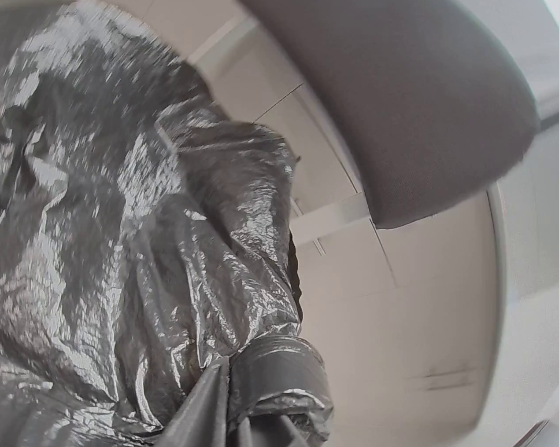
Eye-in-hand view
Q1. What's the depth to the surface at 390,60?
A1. Maybe 7.3 inches.

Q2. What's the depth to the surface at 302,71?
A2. Maybe 8.8 inches.

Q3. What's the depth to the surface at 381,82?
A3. Maybe 7.5 inches.

